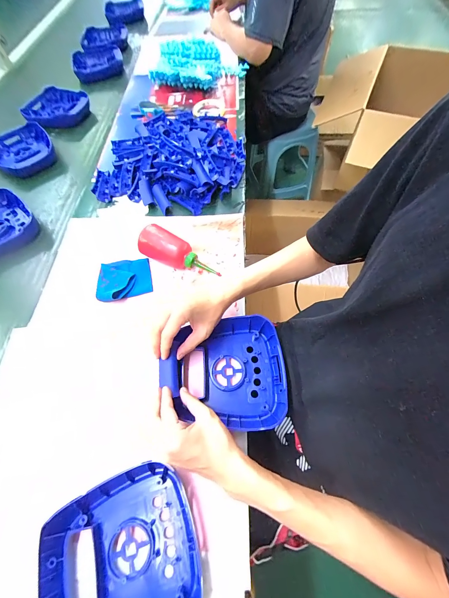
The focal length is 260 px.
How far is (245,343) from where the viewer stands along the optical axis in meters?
0.440

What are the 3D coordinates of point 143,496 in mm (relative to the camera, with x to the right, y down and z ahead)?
(-109, 264, 343)

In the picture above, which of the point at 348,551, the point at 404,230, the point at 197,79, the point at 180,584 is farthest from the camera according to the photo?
the point at 197,79

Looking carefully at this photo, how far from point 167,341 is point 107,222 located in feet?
1.283

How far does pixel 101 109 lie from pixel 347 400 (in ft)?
3.370

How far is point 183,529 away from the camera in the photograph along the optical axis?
32.7cm

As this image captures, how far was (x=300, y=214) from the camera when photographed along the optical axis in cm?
118.8

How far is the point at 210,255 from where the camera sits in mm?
534

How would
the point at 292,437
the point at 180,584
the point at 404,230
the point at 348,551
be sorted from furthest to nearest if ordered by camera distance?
the point at 292,437
the point at 180,584
the point at 348,551
the point at 404,230

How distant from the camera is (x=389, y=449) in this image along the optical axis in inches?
9.63

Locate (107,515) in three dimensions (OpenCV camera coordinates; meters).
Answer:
(-0.154, 0.285, 0.336)

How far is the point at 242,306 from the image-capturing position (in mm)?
470

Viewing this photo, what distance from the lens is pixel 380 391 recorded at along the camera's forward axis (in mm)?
249

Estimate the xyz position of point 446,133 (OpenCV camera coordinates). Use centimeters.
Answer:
(16.8, -12.5, 19.4)

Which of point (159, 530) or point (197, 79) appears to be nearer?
point (159, 530)

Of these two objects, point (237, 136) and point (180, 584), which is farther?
point (237, 136)

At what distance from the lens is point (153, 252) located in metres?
0.495

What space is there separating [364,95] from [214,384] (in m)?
1.222

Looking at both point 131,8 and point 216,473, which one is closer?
point 216,473

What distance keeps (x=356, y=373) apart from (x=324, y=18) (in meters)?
1.409

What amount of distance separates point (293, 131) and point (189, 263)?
1174 millimetres

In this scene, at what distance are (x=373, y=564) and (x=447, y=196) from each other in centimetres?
34.7

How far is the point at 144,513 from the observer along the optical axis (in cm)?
33.6
